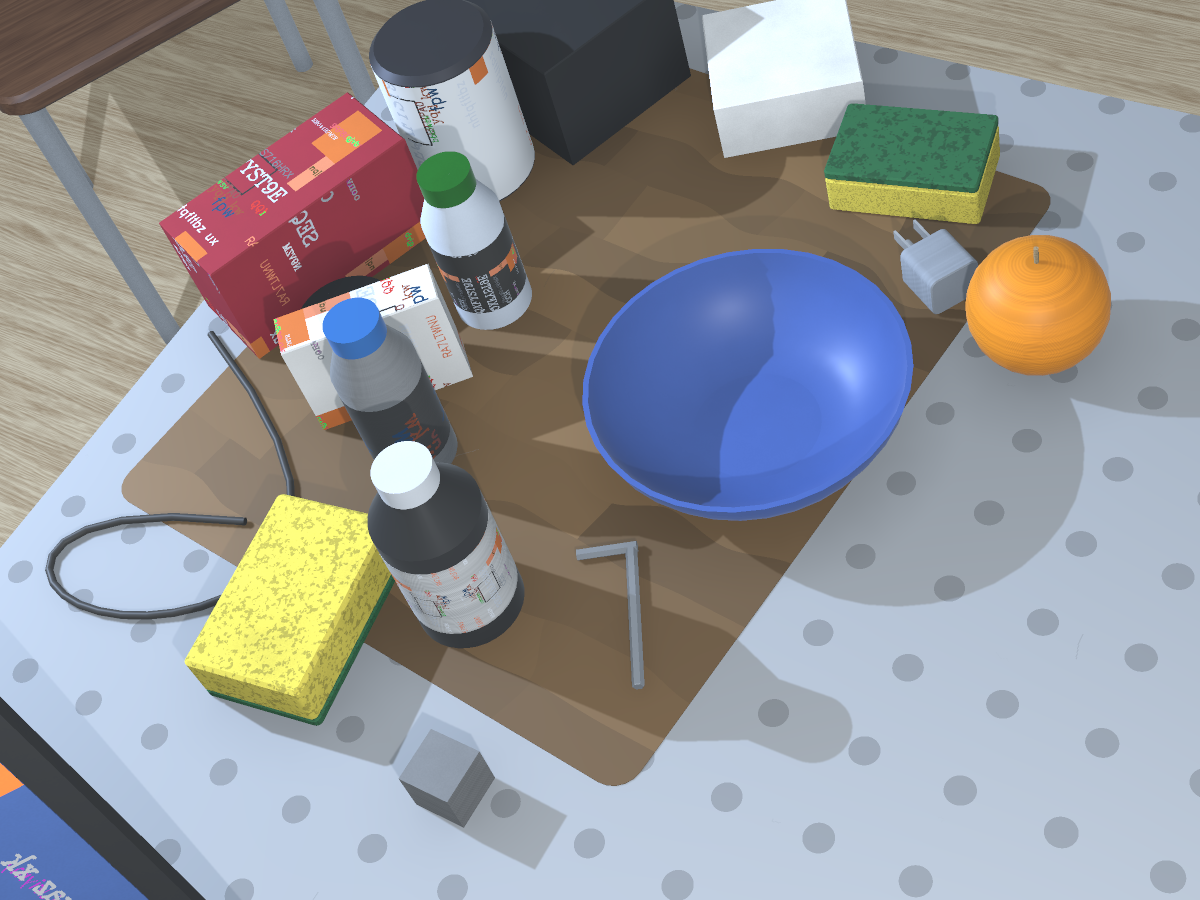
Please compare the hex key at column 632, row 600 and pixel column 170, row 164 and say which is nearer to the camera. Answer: The hex key at column 632, row 600
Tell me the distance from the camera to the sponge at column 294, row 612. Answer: Roughly 89.7 cm
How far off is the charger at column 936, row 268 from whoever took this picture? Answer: Roughly 94.9 cm
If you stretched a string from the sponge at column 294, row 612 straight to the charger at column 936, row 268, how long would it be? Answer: Roughly 38.2 cm
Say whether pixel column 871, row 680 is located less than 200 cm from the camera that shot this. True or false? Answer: True
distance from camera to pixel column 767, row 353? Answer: Roughly 96.7 cm
